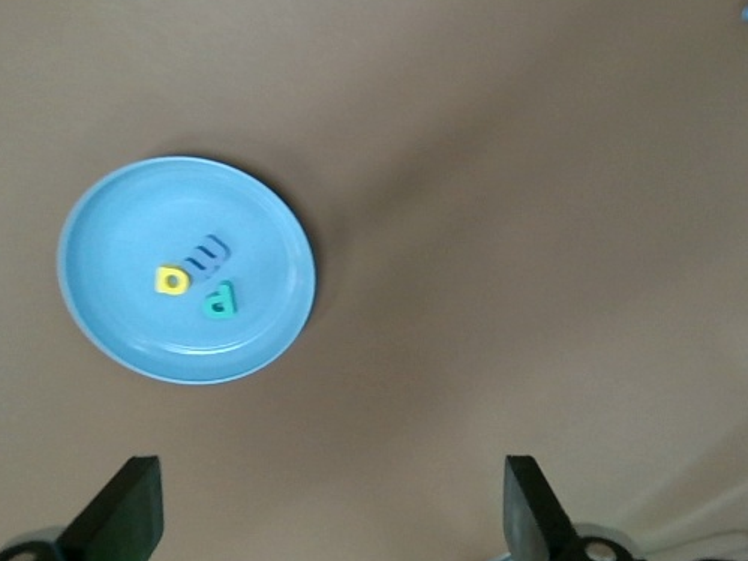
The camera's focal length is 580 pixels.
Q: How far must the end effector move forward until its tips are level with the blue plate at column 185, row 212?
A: Approx. 30.6 centimeters.
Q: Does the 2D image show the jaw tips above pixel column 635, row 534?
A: Yes.
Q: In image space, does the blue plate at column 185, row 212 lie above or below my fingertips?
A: Above.
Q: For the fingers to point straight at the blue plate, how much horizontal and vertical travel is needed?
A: Left 13.9 centimeters, up 6.4 centimeters.
